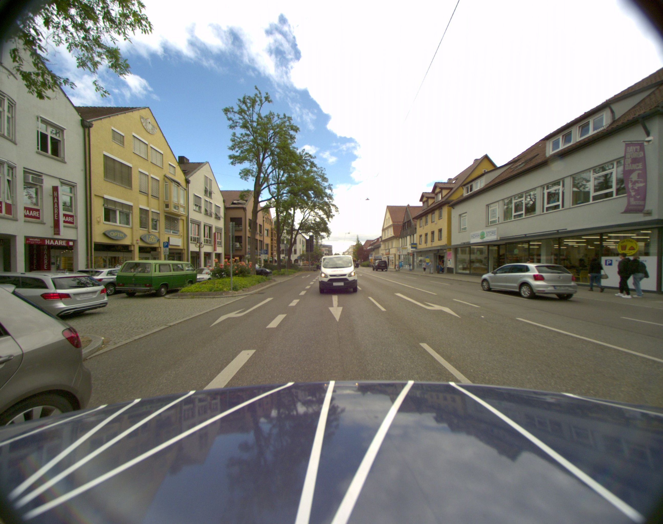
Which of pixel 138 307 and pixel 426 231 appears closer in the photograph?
pixel 138 307

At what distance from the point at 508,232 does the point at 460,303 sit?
46.8 ft

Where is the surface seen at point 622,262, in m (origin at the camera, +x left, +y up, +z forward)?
(-11.92, 0.07, 9.57)

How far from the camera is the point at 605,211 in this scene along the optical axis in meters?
12.0

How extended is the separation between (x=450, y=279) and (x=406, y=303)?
1289 cm

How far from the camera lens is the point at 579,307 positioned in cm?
782

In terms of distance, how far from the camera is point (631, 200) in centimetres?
1025

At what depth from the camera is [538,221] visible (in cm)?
1589

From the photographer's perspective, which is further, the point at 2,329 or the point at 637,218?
the point at 637,218

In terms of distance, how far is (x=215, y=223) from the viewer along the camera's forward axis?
3511 cm

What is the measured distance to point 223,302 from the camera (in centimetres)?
1086

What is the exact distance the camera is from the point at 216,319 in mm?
7472

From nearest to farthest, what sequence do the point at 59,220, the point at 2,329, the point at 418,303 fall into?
the point at 2,329, the point at 418,303, the point at 59,220

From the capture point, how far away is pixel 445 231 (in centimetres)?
2894

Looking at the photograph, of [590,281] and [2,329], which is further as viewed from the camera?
[590,281]

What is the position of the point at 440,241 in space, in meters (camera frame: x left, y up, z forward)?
(-13.97, 2.97, 30.27)

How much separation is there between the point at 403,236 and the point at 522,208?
91.8 ft

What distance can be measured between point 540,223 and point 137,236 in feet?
105

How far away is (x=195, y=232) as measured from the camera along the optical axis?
3008cm

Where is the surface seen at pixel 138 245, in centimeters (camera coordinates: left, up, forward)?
(1751, 171, 2096)

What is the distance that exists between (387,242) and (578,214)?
148 ft

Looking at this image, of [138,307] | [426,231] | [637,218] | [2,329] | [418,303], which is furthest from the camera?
[426,231]

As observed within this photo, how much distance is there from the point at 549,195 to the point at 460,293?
1467 centimetres
